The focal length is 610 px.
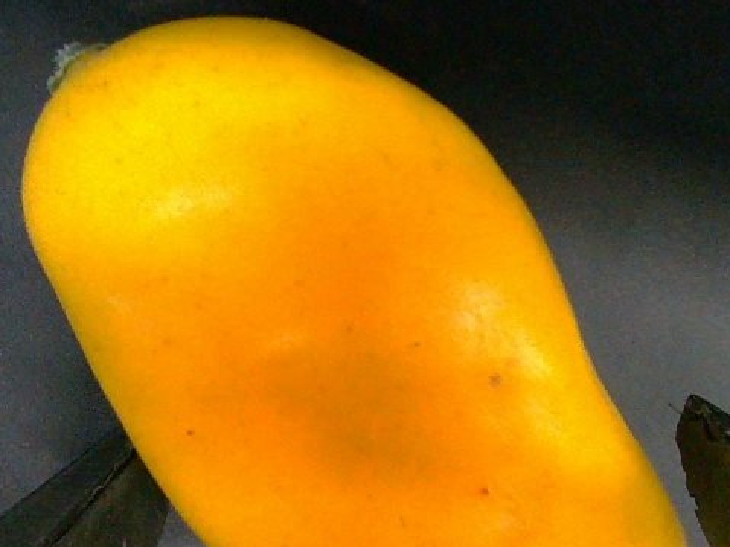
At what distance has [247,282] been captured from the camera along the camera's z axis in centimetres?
6.6

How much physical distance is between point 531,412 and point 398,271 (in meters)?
0.02

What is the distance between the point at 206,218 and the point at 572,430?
0.165 ft

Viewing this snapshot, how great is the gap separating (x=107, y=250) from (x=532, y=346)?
50mm

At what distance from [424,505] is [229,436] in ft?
0.08

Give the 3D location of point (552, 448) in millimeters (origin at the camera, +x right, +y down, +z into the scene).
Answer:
(22, 21, 72)

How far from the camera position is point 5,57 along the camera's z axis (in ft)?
0.33

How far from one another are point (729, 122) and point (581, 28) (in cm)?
4.1

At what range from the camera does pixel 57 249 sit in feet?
0.23

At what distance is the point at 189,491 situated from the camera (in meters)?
0.07

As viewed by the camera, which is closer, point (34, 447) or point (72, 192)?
point (72, 192)

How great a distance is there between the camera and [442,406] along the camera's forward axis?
69 millimetres

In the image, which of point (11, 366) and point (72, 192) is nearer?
point (72, 192)

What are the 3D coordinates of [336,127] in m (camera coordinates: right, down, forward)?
(-0.003, -0.016, 0.068)

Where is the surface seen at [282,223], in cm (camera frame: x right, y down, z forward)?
(-0.9, -0.5, 6.7)

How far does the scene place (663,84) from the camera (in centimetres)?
12.4

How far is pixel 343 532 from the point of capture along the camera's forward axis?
68 millimetres

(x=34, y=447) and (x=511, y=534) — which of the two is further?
(x=34, y=447)

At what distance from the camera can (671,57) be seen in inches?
4.78

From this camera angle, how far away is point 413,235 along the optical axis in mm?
69
